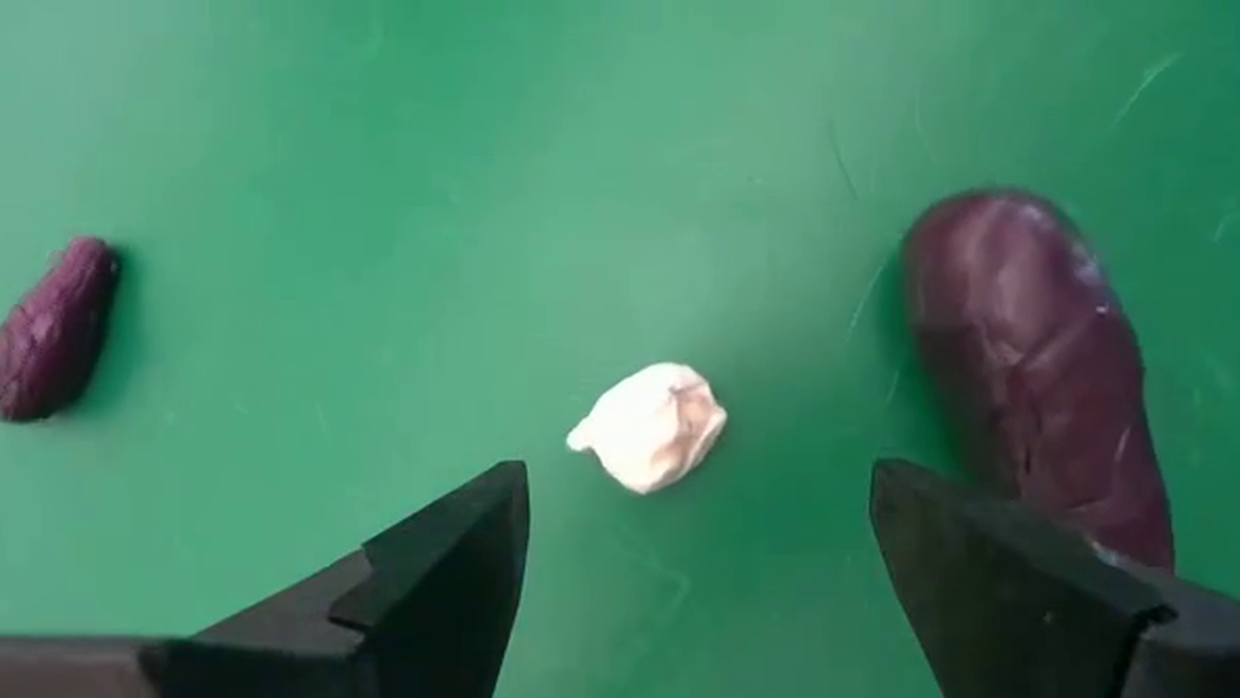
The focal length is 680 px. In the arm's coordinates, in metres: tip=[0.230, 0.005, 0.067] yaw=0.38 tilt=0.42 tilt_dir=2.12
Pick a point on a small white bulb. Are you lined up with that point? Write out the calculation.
Small white bulb: pixel (651, 428)
Spot straight below the gripper: (693, 473)
Gap right in the image ≈ -0.010 m
Gap up in the image ≈ 0.012 m
Image right, in the arm's axes = (cos(yaw), sin(yaw)) = (cos(0.38), sin(0.38)) = (0.929, 0.371)
Image up, in the arm's axes = (-sin(yaw), cos(yaw)) = (-0.371, 0.929)
Move = gap right · image right + gap up · image up = -0.010 · (0.929, 0.371) + 0.012 · (-0.371, 0.929) = (-0.014, 0.007) m
Goal = tip + move = (0.230, 0.005) + (-0.014, 0.007) = (0.216, 0.012) m
Distance to move = √((-0.014)² + 0.007²) = 0.016 m
Lined up (within 0.02 m)? 0.016 < 0.02, so yes
